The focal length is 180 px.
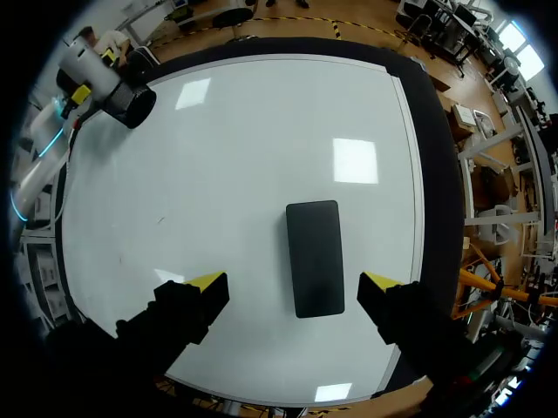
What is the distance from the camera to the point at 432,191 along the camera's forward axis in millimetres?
195

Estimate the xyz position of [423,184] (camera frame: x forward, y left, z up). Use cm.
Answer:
(19.6, -17.8, 3.4)

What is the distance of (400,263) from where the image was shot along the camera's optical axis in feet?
0.620

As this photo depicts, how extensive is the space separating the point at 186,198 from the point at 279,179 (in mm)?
118

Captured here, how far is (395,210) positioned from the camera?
19.5cm

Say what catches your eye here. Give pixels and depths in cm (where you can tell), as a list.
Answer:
- probe (86, 70)
- eraser (316, 258): 15.2 cm

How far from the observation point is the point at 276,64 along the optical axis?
8.53 inches

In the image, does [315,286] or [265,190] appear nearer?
[315,286]

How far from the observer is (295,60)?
0.217m

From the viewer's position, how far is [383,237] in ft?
0.631

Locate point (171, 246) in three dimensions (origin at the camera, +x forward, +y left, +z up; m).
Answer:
(0.198, 0.152, -0.047)

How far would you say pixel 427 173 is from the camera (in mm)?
197

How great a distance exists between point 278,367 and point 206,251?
0.186 meters

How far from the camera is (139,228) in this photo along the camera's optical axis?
201 millimetres

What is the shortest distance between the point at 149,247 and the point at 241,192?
16.0 centimetres

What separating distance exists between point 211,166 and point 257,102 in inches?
4.09

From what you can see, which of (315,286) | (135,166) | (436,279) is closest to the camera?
(315,286)

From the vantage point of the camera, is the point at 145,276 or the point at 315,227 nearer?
the point at 315,227
